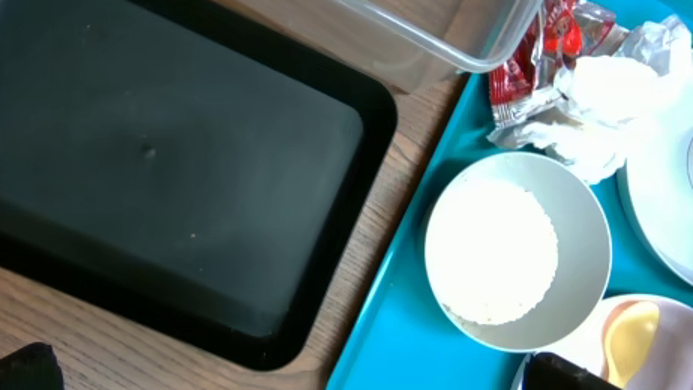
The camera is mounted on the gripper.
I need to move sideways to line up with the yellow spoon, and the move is 9 inches to the right.
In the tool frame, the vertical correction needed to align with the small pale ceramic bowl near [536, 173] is 2 inches down.
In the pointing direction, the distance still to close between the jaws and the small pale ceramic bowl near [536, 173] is 9 inches.
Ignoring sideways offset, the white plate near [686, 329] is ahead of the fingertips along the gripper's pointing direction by 8 inches.
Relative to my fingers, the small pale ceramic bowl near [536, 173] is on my right.
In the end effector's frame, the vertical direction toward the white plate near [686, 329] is down.
